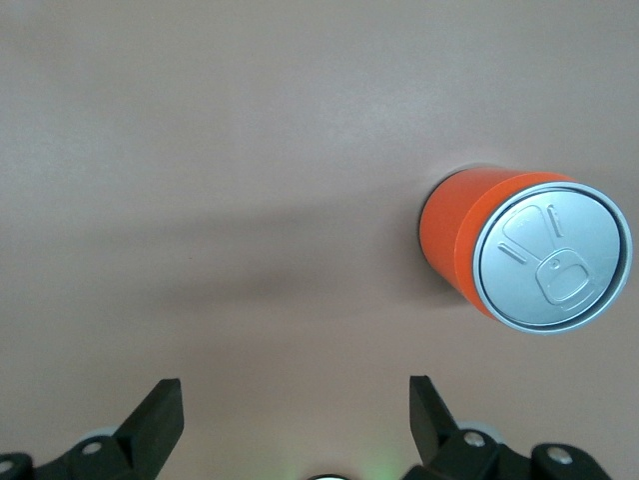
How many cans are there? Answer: One can
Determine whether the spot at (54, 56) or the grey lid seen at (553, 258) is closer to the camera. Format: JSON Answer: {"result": "grey lid seen at (553, 258)"}
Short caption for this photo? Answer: Orange can seen from above a robot gripper
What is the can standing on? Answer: The can is standing on a plain greyish-beige surface.
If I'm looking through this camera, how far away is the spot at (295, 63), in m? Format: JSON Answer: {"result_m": 0.549}
